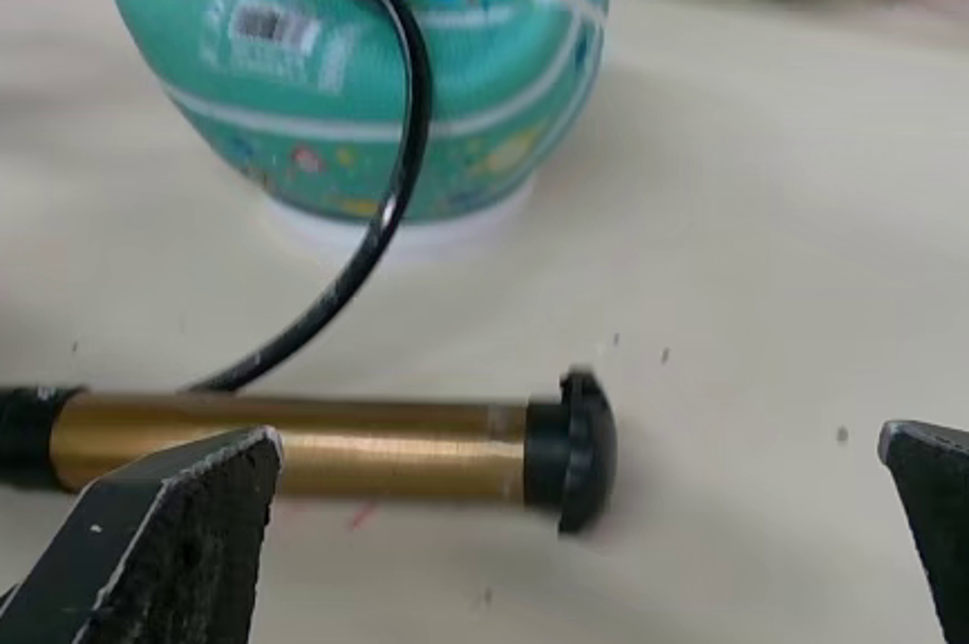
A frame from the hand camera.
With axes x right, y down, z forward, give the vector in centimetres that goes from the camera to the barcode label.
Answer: (-7.2, -11.6, 27.3)
